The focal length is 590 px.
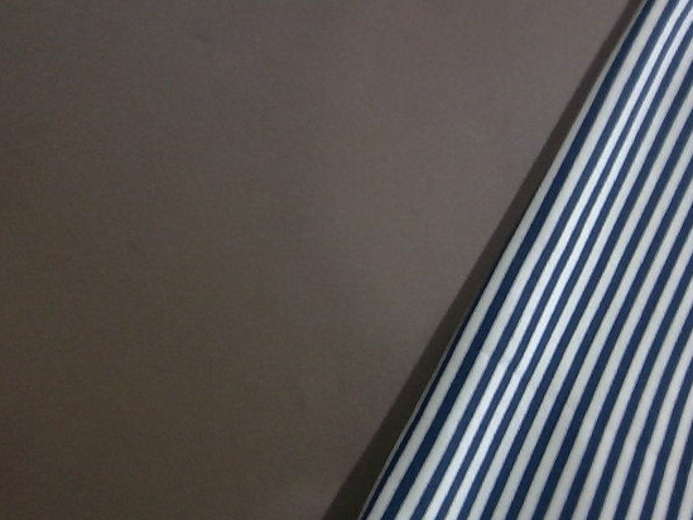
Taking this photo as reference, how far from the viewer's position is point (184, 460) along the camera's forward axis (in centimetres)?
15.7

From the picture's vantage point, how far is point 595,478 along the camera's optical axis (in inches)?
6.39

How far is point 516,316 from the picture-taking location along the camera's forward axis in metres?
0.167

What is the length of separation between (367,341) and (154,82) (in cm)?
9.8

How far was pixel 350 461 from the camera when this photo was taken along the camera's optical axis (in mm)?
161

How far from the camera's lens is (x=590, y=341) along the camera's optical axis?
0.550 feet

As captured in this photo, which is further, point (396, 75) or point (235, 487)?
point (396, 75)

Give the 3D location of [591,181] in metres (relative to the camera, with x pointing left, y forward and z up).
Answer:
(-0.071, 0.175, 0.023)

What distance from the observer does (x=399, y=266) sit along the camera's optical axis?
6.69 inches

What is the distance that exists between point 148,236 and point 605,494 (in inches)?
5.75

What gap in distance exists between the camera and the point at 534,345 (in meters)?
0.166

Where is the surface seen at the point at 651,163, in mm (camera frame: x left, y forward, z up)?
(-90, 177, 28)

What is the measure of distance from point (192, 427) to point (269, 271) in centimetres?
4.8

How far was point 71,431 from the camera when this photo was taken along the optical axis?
15.6cm

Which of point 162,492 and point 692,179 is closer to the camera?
point 162,492

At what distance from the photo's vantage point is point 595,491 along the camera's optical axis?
0.162 metres

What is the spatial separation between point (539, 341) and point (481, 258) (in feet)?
0.093

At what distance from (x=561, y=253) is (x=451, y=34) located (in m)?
0.074

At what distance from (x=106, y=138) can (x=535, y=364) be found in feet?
0.453

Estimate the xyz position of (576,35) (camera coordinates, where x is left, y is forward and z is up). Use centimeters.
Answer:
(-7.1, 18.5, 6.9)
